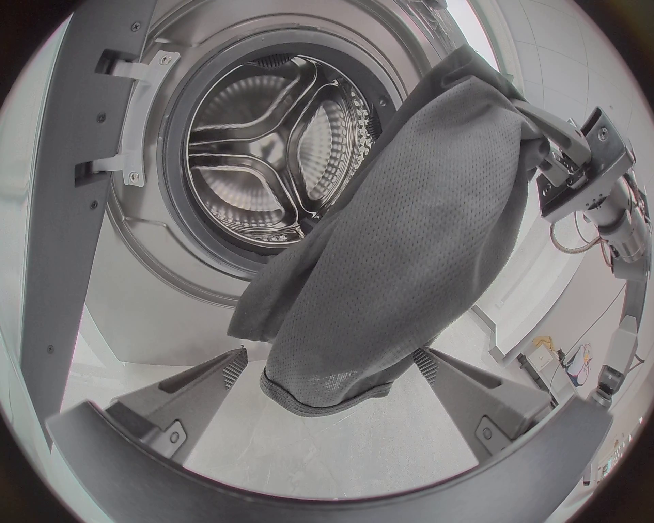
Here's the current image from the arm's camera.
**Quick one: depth of the spot at (207,172), in centimetres?**
35.6 cm.

**Can you tell how far the spot at (363,423) is from the camera, in centimetres?**
38.1 cm.

**Depth difference? the spot at (260,135) vs. the spot at (347,381). (in centimetres)**
27.7 cm.

**Tell me the distance from the viewpoint to the spot at (280,369). (in centimetres)**
7.8 cm.

